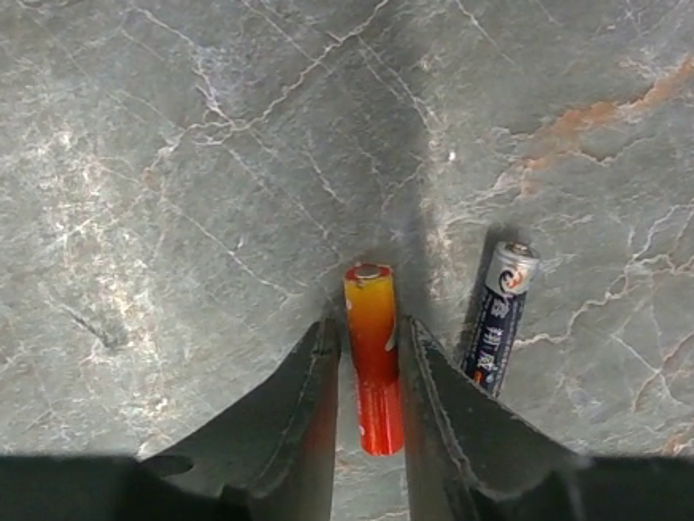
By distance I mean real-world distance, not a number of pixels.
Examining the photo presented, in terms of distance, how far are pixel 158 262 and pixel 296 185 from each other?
0.034 meters

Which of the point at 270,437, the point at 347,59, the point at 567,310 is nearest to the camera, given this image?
the point at 270,437

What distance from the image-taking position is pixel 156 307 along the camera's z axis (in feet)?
0.495

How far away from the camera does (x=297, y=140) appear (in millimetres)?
140

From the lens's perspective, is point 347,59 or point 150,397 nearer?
point 347,59

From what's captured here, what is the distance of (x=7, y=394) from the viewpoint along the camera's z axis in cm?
15.6

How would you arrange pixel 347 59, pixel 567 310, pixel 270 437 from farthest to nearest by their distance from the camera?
pixel 567 310 > pixel 347 59 > pixel 270 437

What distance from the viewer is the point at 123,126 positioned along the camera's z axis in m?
0.137

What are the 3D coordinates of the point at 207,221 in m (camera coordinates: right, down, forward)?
(-0.029, -0.008, 0.145)

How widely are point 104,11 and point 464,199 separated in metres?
0.080

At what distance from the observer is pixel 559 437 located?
167 mm

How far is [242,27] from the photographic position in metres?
0.132

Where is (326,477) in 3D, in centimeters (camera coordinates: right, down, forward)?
(-0.4, 3.8, 12.0)

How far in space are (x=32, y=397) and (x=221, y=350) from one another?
0.044 meters

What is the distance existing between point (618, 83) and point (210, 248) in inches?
3.60

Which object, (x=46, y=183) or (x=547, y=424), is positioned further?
(x=547, y=424)

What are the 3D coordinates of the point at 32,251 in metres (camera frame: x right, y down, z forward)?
(-0.065, -0.002, 0.145)

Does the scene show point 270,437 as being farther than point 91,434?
No

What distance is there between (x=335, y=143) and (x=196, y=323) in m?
0.050

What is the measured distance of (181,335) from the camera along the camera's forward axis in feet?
0.502

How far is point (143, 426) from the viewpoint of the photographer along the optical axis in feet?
0.527

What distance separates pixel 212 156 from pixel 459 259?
0.187 ft

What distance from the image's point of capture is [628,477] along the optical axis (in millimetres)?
33
